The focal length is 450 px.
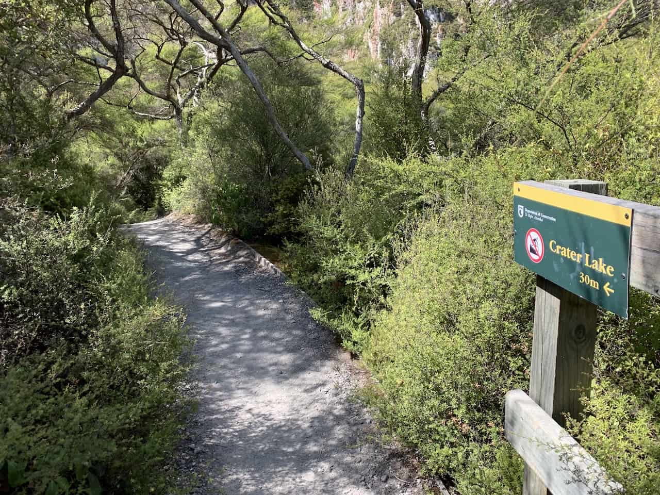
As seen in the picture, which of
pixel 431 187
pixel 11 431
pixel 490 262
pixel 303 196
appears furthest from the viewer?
pixel 303 196

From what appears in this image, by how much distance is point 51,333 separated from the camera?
14.7 feet

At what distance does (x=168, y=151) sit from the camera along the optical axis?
20016 millimetres

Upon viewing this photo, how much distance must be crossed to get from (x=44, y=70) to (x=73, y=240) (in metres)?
4.39

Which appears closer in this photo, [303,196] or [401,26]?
[303,196]

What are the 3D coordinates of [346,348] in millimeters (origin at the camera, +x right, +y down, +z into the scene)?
(235, 1413, 6289)

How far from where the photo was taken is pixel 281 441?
15.2ft

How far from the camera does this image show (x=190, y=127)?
15.4 metres

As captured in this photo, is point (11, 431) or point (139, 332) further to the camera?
point (139, 332)

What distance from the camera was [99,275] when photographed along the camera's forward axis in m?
5.37

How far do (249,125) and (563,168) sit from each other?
25.8 ft

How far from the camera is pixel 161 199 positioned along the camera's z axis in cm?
1992

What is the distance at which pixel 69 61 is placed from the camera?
8.45 metres

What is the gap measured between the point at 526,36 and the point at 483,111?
4.89 ft

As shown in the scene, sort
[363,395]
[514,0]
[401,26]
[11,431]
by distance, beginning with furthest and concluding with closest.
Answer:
[401,26]
[514,0]
[363,395]
[11,431]

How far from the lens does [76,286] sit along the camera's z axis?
4.97 metres

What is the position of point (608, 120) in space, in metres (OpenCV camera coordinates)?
(2.80, -1.27, 4.50)

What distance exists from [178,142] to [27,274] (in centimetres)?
1264

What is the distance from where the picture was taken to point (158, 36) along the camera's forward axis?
15078 mm

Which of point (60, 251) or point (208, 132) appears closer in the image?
point (60, 251)

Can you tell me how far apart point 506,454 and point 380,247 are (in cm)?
373

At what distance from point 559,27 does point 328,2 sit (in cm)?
2805

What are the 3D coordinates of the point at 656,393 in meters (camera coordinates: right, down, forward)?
(1.90, 0.85, 2.61)
